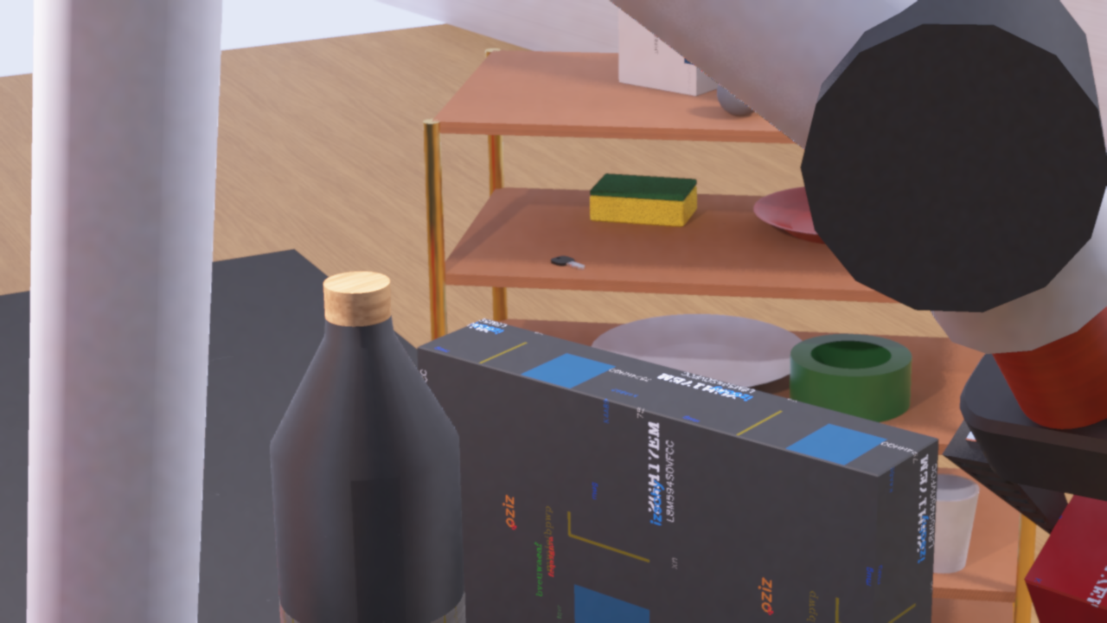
**I want to know how far the bottle near 366,478 is from the camera. [inches]**
approx. 40.5 inches

**Is the spot at 504,564 less than 100 inches away from where the picture was taken?**
yep

**camera to the spot at 739,373 distance pls
[inches]**
approx. 88.5 inches

**Tell me the depth offset from the spot at 1088,570 to the spot at 739,389. [inches]**
approx. 14.9 inches

